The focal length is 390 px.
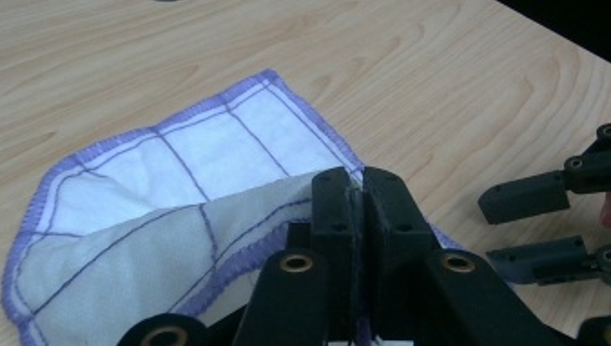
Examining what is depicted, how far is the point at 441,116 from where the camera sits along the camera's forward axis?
0.27 meters

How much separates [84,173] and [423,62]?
247mm

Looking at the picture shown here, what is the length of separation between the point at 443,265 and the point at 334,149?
0.17 m

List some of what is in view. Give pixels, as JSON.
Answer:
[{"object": "cloth", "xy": [158, 216]}]

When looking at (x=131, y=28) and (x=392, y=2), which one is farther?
(x=392, y=2)

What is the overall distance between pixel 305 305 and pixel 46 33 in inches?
12.19

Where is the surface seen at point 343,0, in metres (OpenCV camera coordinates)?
(0.034, -0.152, 0.352)

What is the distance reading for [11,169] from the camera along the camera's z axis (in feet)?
0.69

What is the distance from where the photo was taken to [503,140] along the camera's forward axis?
0.870ft

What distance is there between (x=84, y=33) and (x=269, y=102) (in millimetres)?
148

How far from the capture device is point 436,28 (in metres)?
0.34

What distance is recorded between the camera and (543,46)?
0.35 meters

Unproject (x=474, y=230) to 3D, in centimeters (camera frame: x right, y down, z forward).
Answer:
(9.5, 3.3, 21.7)

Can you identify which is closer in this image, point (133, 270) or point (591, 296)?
point (133, 270)

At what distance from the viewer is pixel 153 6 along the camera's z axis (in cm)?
31.7

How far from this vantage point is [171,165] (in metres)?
0.22

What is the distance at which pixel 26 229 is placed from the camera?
7.45 inches

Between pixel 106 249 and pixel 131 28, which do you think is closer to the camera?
pixel 106 249
